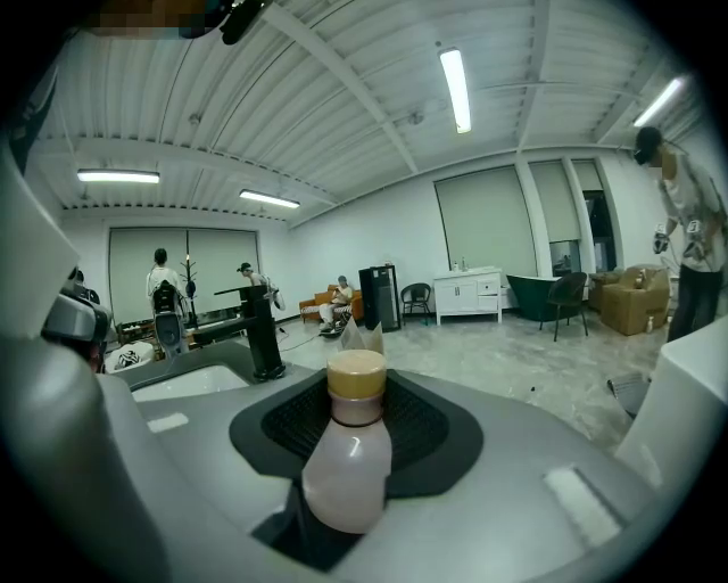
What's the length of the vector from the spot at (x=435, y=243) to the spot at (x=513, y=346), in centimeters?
203.3 centimeters
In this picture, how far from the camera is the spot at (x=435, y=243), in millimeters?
2826 millimeters
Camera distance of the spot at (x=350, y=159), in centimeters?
231.0 centimeters
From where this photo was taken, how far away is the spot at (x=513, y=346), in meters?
1.350 meters
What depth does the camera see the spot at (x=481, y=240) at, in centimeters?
247.8 centimeters
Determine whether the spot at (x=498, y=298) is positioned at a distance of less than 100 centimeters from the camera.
no
